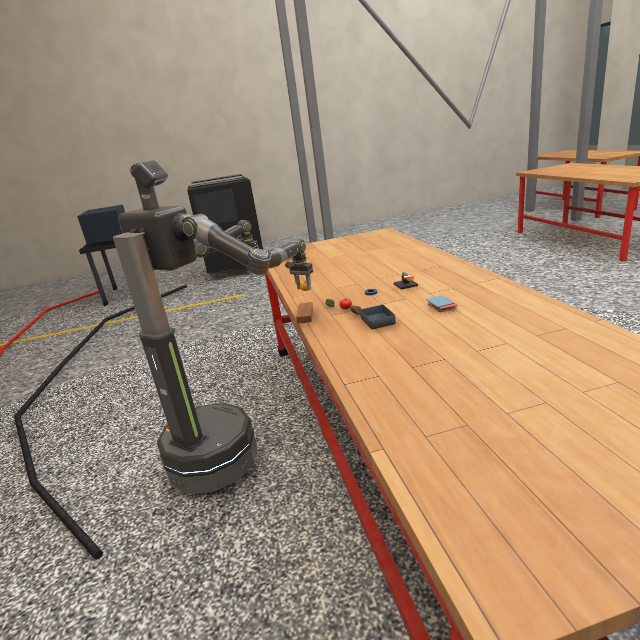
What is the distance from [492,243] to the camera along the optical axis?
5957 millimetres

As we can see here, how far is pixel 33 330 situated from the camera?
5.187m

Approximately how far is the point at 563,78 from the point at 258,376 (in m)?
8.506

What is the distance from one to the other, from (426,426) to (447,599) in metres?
0.507

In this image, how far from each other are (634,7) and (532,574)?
8.713m

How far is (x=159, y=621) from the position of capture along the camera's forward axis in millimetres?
1776

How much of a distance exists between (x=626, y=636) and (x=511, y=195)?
8.551 metres

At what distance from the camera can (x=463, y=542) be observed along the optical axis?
942mm

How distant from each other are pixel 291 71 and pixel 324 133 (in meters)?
1.900

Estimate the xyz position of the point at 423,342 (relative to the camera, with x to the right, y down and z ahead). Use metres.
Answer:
(0.416, 0.090, 1.788)

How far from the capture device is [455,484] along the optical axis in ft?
3.578

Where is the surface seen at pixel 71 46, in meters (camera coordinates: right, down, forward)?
(-3.532, -3.888, 6.325)

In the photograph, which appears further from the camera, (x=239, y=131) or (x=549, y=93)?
(x=549, y=93)

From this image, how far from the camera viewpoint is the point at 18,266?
7.155m

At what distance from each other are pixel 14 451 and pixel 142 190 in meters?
2.163

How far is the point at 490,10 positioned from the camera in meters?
7.535

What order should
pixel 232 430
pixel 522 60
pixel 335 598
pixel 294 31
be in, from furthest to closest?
pixel 522 60, pixel 294 31, pixel 232 430, pixel 335 598

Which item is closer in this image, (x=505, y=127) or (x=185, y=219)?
(x=185, y=219)

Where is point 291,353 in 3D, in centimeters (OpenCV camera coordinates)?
(-19.5, 22.9, 304.6)

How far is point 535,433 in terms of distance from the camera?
3.998 ft

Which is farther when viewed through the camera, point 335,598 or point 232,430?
point 232,430

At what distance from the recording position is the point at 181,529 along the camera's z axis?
219.0 cm

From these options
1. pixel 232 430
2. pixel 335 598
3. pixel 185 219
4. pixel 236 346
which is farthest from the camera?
pixel 236 346
